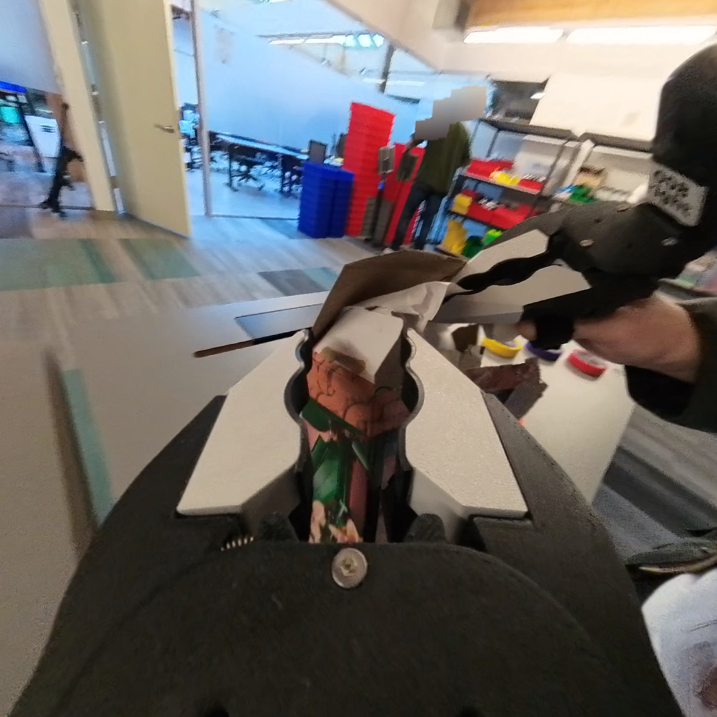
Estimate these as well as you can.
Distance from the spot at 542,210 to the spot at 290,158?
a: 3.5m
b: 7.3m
a
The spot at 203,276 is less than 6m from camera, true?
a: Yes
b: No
a
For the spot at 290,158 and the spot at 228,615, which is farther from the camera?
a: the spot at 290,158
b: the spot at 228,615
a
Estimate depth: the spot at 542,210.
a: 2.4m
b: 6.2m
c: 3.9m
c
